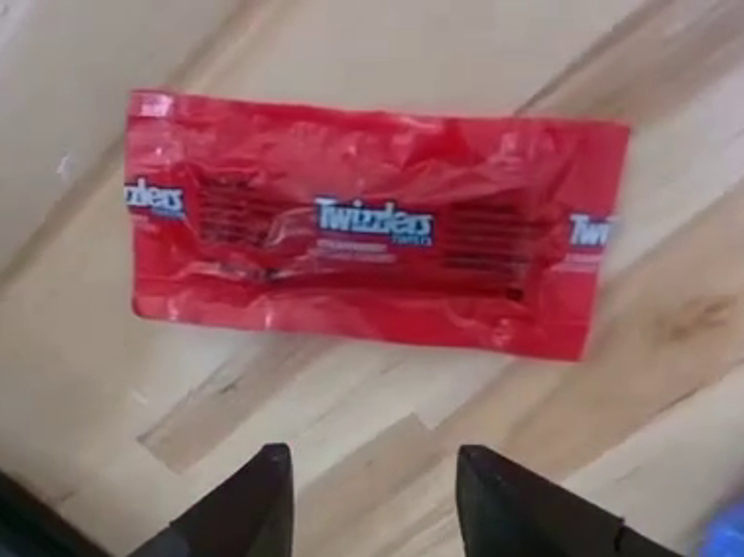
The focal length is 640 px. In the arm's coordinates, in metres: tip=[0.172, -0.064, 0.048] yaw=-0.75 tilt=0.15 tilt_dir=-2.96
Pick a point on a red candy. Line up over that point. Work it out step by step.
Red candy: at (372, 225)
Going straight down, the gripper lands at: (380, 340)
Gap right in the picture ≈ -0.003 m
Gap up in the picture ≈ 0.029 m
Picture right, in the arm's axes = (cos(yaw), sin(yaw)) = (cos(-0.75), sin(-0.75)) = (0.732, -0.682)
Picture up, in the arm's axes = (-sin(yaw), cos(yaw)) = (0.682, 0.732)
Move = gap right * picture right + gap up * picture up = -0.003 * (0.732, -0.682) + 0.029 * (0.682, 0.732) = (0.018, 0.023) m
Goal = tip + move = (0.172, -0.064) + (0.018, 0.023) = (0.190, -0.041) m
Length of the move = sqrt(0.018^2 + 0.023^2) = 0.029 m
Lined up already (within 0.02 m)? 0.029 >= 0.02, so no
